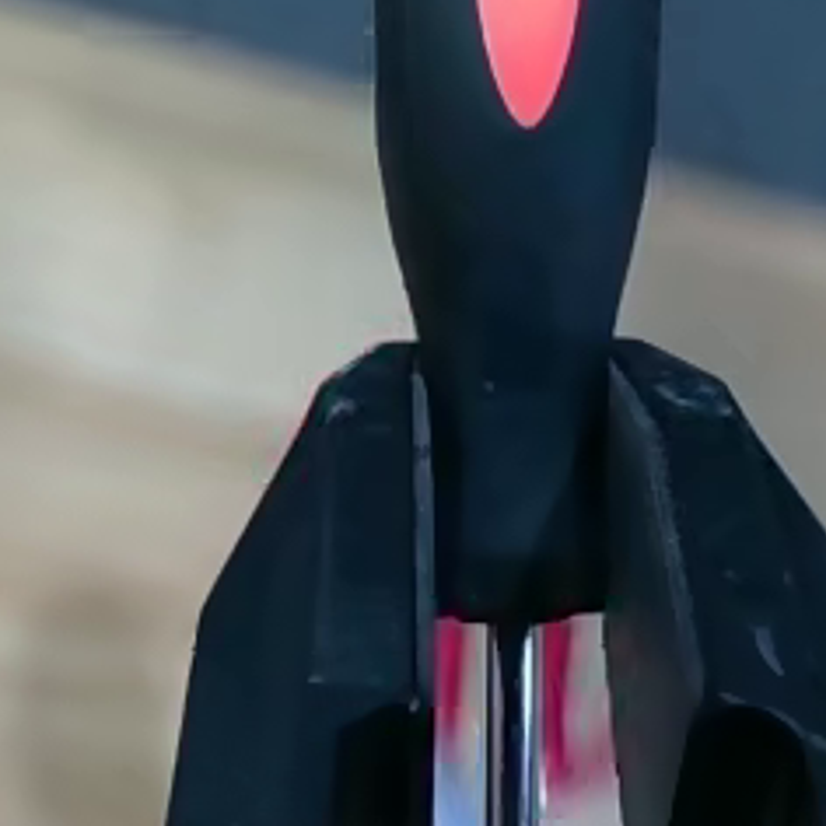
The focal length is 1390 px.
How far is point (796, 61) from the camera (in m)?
0.31
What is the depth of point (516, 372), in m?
0.11
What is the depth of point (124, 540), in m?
0.28
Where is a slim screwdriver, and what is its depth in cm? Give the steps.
Pixel: (512, 1)
Endpoints: (390, 213), (638, 213)
Apparent span = 638 - 390 = 248 px
Real span ~ 2.1 cm
Distance = focal length * real span / apparent span = 1390 * 2.1 / 248 = 11.8 cm
